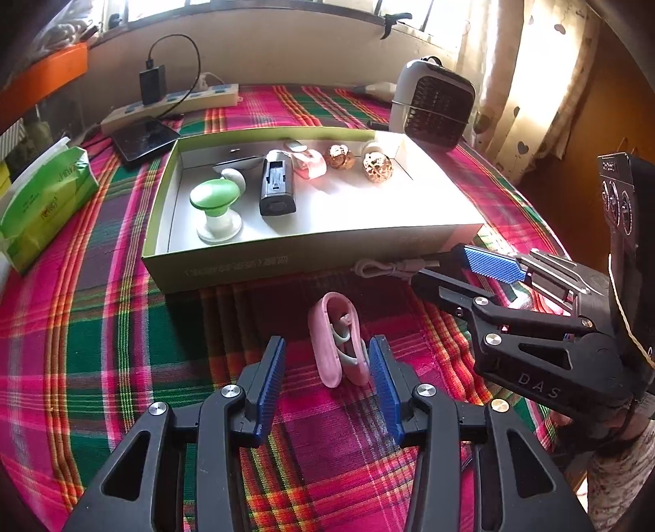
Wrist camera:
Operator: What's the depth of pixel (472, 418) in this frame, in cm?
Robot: roughly 6.3 cm
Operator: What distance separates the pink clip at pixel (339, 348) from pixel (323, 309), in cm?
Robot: roughly 2.2 cm
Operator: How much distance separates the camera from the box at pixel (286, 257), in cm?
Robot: roughly 14.0 cm
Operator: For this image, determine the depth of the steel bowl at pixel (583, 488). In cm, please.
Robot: steel bowl not found
